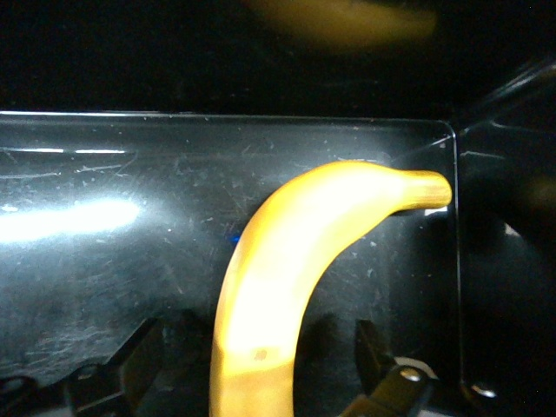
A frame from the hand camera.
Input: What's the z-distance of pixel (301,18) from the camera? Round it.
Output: 10 cm
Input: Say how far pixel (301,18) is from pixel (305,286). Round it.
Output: 10 cm
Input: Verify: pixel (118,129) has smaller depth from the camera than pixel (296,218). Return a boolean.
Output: false
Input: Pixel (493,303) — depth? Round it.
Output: 16 cm
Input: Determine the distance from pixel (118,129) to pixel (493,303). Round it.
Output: 20 cm
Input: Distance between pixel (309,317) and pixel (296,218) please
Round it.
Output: 6 cm
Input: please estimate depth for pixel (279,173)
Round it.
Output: 17 cm
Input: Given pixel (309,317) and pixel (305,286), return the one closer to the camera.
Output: pixel (305,286)
